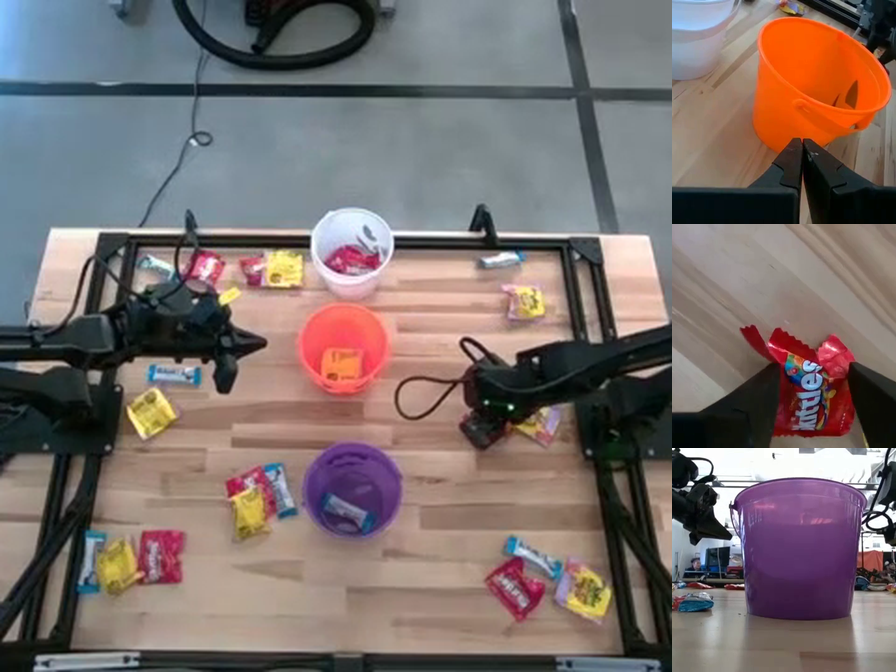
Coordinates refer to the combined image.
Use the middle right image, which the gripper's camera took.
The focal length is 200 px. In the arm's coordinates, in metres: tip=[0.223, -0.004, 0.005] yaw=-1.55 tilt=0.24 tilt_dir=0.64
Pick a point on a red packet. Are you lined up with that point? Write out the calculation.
Red packet: at (806, 391)
Going straight down, the gripper lands at: (817, 370)
Offset right in the image ≈ -0.004 m
Offset up in the image ≈ -0.007 m
Image right, in the arm's axes = (cos(yaw), sin(yaw)) = (cos(-1.55), sin(-1.55)) = (0.021, -1.000)
Image up, in the arm's axes = (-sin(yaw), cos(yaw)) = (1.000, 0.021)
Move = offset right × image right + offset up × image up = -0.004 × (0.021, -1.000) + (-0.007) × (1.000, 0.021) = (-0.007, 0.004) m
Goal = tip + move = (0.223, -0.004) + (-0.007, 0.004) = (0.216, 0.000) m
Length of the move = √((-0.007)² + 0.004²) = 0.008 m
Lined up (within 0.02 m)? 0.008 < 0.02, so yes
